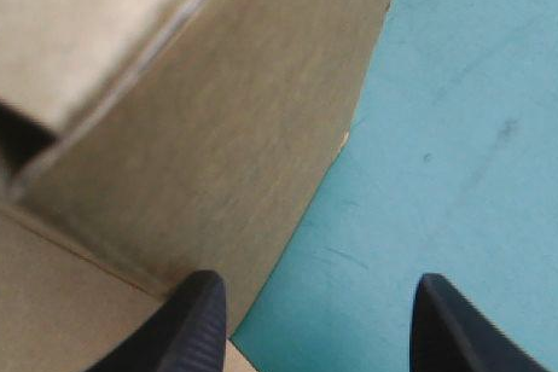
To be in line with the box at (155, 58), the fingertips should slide 0.019 metres left.
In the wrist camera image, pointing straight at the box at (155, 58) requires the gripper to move up.
